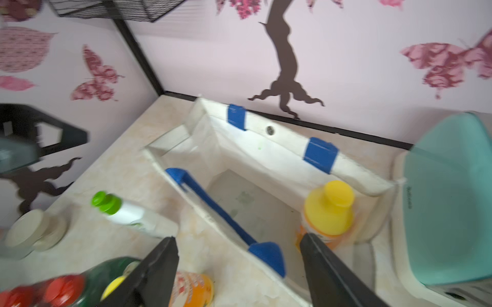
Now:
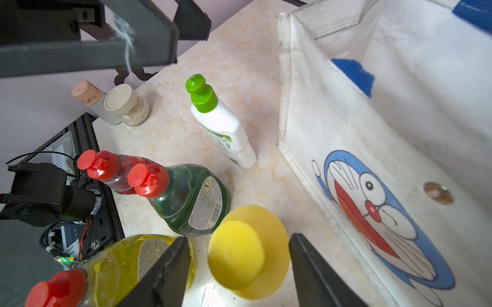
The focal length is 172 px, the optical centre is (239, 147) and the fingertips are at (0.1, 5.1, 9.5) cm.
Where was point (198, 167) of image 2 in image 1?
[117, 260]
